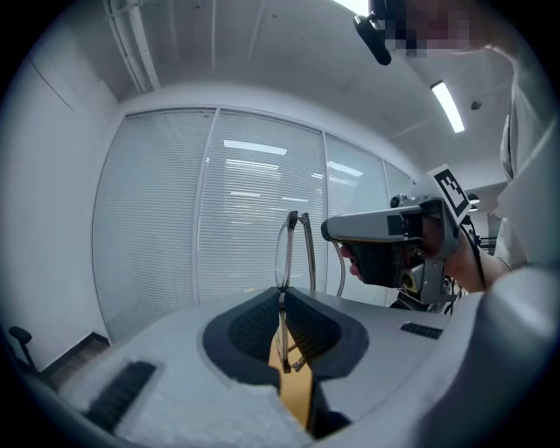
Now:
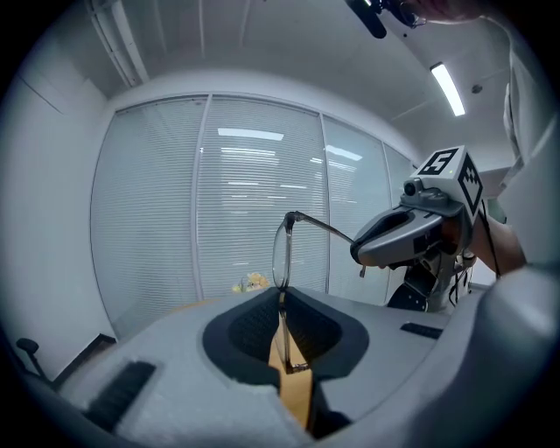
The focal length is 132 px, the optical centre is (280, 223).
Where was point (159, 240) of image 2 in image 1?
[160, 244]
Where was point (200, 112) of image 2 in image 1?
[208, 124]
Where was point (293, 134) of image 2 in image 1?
[296, 149]
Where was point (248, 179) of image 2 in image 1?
[250, 191]
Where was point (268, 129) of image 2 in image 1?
[272, 144]
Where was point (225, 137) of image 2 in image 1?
[230, 149]
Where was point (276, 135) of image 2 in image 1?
[279, 149]
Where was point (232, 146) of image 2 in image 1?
[237, 158]
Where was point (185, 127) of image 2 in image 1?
[192, 136]
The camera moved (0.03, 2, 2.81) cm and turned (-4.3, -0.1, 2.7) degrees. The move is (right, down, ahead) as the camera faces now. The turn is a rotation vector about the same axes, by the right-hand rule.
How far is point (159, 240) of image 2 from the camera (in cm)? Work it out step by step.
Same point in image 1: (160, 244)
Lens distortion: too large to triangulate
Depth ≈ 75.0 cm
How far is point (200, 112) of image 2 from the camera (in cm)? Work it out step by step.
Same point in image 1: (208, 124)
Lens distortion: too large to triangulate
Depth ≈ 80.5 cm
